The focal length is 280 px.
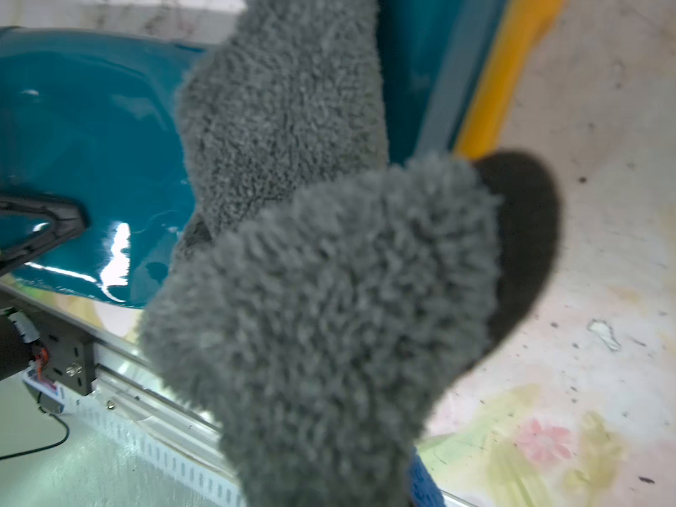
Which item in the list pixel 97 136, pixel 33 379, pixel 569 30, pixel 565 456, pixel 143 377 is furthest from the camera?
pixel 33 379

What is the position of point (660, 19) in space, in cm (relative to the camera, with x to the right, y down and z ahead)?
(13.9, -9.4, 12.4)

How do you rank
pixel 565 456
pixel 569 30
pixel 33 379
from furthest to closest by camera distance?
pixel 33 379 → pixel 565 456 → pixel 569 30

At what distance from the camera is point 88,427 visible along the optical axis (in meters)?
0.326

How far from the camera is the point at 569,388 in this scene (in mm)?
167

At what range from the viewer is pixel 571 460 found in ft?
0.578

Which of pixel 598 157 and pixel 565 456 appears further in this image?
pixel 565 456

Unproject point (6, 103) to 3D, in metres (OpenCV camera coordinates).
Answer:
(-0.186, -0.078, 0.154)

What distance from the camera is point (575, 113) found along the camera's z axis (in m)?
0.139

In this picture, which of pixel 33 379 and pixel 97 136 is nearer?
pixel 97 136

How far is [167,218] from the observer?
6.26 inches

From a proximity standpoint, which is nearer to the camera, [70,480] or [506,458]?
[506,458]

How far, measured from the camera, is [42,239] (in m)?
0.165

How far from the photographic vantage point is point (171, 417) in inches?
10.94

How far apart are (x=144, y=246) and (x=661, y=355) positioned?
29.0 cm

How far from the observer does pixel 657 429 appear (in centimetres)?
15.9

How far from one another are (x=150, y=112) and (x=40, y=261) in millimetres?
125

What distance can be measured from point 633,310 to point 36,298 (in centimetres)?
50.6

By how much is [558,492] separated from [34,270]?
1.185 feet

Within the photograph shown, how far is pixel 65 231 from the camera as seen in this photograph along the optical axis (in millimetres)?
168

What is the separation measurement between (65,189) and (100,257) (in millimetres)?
41

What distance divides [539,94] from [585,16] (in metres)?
0.032

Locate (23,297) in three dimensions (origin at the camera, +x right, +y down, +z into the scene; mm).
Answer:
(-349, 46, 308)
